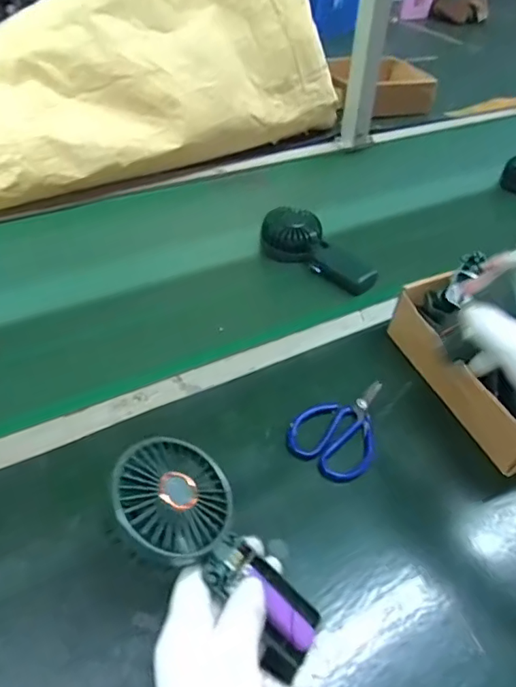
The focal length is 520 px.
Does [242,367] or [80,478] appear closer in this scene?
[80,478]

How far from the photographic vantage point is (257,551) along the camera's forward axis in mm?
388

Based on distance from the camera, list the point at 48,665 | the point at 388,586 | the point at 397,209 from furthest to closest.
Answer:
the point at 397,209 → the point at 388,586 → the point at 48,665

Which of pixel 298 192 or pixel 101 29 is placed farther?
pixel 298 192

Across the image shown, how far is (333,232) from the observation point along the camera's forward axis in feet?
4.131

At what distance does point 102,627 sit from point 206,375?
25.8 centimetres

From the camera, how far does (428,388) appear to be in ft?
1.846

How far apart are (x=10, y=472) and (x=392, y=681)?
350 mm

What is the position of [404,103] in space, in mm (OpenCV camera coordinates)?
(325, -532, 1161)

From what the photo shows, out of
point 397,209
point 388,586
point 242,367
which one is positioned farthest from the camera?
point 397,209

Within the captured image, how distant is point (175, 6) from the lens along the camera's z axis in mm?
865

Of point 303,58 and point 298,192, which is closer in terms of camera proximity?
point 303,58

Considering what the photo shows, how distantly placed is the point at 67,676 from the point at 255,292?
2.201ft

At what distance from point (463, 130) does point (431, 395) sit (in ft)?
2.056

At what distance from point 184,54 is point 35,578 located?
78.8 cm

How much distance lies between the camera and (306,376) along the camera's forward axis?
0.555m

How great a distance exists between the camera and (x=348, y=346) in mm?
587

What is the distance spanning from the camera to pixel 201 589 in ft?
1.161

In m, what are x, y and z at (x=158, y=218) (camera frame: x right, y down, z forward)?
(-0.175, -0.221, 0.921)

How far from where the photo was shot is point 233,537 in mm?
386

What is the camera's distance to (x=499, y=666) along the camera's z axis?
0.389 meters

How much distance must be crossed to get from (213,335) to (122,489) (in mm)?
636

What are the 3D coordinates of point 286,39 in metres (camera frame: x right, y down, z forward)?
(0.051, -0.534, 0.919)
